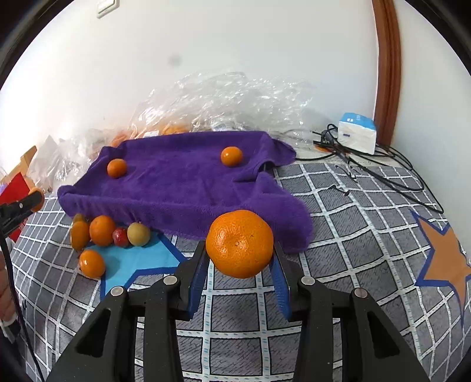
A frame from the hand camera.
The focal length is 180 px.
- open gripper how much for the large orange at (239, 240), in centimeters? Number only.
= 4.1
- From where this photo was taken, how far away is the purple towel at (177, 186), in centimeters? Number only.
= 24.9
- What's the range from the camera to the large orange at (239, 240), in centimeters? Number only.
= 9.8
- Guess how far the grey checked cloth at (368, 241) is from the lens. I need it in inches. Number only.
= 5.7
